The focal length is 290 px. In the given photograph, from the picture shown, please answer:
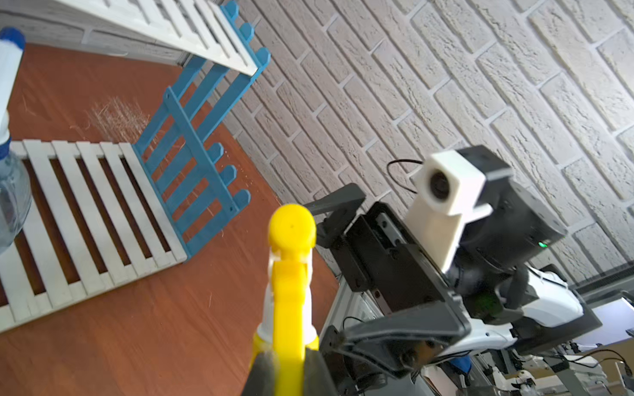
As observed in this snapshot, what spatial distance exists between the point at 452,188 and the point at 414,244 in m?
0.068

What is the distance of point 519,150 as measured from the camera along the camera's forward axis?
64.0cm

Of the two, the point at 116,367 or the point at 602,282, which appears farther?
the point at 602,282

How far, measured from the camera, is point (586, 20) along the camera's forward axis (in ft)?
1.841

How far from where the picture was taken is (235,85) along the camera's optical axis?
1.225ft

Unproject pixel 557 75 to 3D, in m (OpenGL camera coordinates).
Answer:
(0.447, 0.216, -0.593)

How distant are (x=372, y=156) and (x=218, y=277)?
1.486ft

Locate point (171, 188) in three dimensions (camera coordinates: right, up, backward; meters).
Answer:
(-0.260, 0.016, -0.493)

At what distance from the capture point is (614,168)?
0.603 m

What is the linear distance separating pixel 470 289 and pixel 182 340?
35.6 centimetres

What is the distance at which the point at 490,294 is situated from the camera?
1.023 feet

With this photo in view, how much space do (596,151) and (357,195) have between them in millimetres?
611

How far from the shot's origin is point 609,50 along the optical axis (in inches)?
22.13

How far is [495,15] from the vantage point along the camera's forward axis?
0.597m

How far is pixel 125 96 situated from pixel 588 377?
3.842 feet

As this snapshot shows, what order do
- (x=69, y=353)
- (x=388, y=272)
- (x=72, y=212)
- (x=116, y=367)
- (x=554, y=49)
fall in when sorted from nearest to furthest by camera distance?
(x=388, y=272), (x=69, y=353), (x=116, y=367), (x=72, y=212), (x=554, y=49)

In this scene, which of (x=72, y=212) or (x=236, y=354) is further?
(x=236, y=354)

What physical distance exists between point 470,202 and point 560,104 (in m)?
0.572

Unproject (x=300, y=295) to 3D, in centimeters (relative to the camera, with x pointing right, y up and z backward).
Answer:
(-0.5, -2.7, -8.6)

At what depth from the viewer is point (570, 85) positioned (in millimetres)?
590

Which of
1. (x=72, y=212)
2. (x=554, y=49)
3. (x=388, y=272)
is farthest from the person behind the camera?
(x=554, y=49)

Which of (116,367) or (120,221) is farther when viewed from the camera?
(120,221)

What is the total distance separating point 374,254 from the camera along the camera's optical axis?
0.247 m
